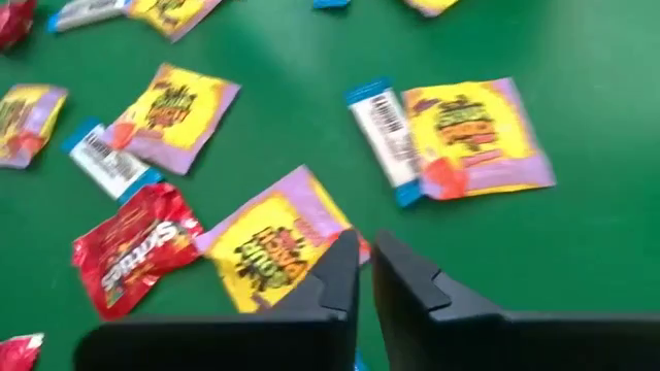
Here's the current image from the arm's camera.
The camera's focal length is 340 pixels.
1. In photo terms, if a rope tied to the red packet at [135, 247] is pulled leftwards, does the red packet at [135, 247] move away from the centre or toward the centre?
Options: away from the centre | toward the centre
away from the centre
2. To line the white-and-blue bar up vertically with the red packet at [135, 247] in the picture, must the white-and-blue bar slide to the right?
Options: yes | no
no
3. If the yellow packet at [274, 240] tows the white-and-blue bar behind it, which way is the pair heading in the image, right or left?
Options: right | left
left
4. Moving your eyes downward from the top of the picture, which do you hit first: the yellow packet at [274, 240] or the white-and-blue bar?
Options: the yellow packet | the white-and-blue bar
the white-and-blue bar
